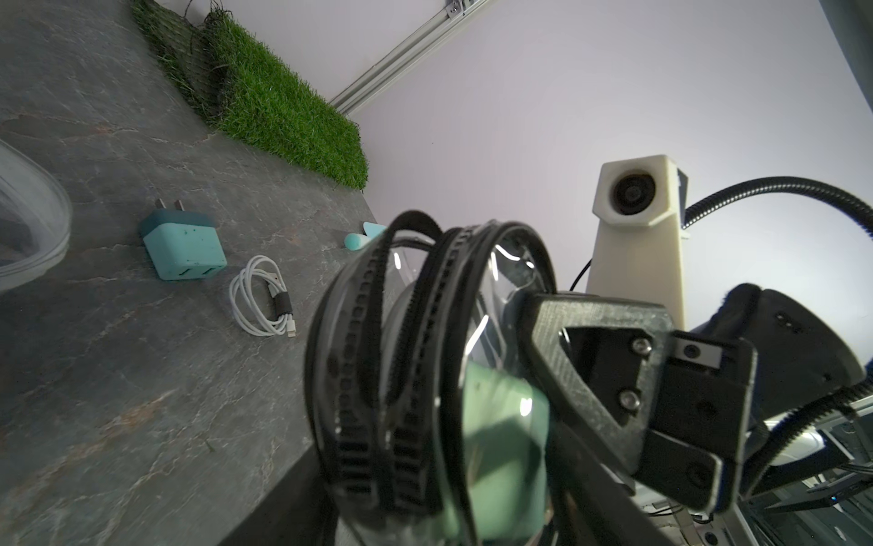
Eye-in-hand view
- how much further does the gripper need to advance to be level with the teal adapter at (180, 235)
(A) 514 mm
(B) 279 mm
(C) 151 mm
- (C)
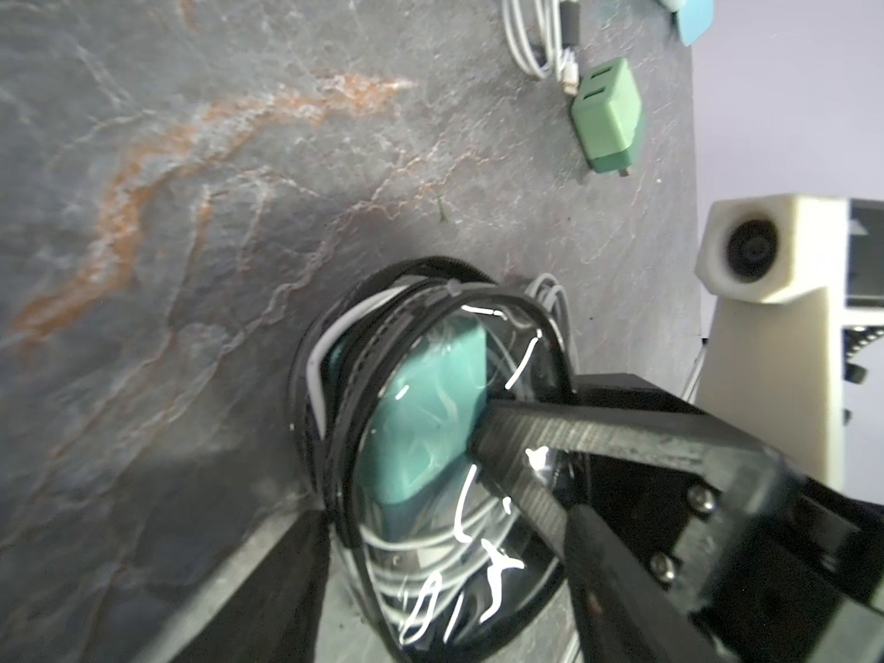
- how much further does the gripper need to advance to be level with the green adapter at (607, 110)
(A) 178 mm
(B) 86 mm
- (A)
